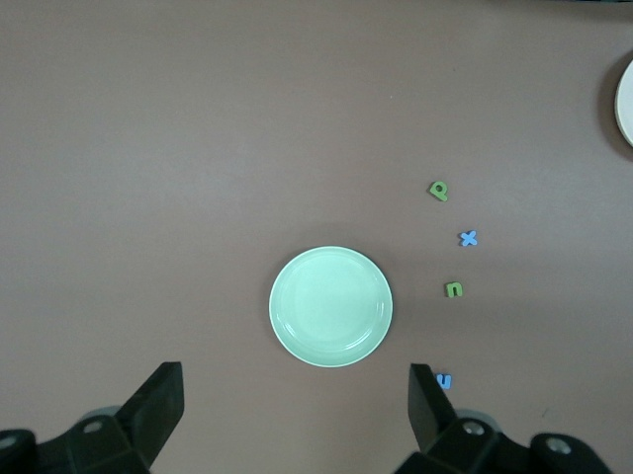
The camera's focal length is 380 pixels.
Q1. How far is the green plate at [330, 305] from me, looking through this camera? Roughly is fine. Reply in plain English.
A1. Roughly 642mm from the viewpoint.

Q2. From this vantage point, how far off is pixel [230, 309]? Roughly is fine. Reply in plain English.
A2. 648mm, roughly.

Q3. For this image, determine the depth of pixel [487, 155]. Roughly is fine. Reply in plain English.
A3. Close to 628mm.

